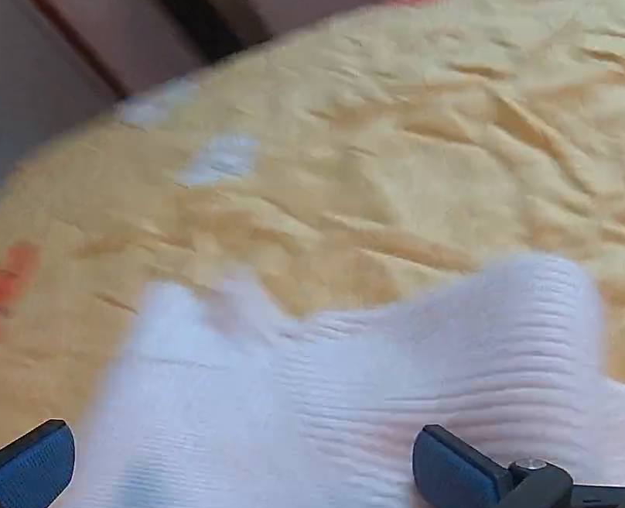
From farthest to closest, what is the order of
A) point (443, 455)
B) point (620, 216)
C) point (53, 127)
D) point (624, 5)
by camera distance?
point (53, 127), point (624, 5), point (620, 216), point (443, 455)

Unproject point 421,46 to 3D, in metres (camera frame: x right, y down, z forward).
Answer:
(0.086, -0.159, 0.420)

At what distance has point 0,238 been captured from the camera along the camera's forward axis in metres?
0.577

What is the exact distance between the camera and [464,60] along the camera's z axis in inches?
14.98

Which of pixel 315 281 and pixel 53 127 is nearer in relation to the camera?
pixel 315 281

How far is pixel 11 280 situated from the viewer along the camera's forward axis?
49.1 centimetres

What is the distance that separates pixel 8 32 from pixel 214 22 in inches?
27.46

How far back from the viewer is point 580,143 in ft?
0.906

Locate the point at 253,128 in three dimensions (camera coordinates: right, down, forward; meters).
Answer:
(-0.046, -0.100, 0.451)

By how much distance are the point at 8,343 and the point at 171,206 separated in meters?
0.177

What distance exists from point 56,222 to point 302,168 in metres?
0.284

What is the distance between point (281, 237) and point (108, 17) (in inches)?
49.18

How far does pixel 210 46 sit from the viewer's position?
0.869 meters

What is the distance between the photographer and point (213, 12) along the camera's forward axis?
0.828 m

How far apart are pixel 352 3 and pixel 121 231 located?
99.3 cm

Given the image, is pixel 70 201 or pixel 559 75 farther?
pixel 70 201

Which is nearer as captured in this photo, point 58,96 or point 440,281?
point 440,281

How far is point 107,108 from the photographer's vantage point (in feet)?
4.799

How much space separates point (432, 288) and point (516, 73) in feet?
0.559

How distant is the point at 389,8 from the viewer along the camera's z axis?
501mm

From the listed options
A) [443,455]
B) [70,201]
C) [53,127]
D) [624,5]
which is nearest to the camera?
[443,455]

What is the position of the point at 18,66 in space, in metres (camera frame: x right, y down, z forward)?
(-0.685, -0.460, 1.201)

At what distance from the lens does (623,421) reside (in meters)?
0.169
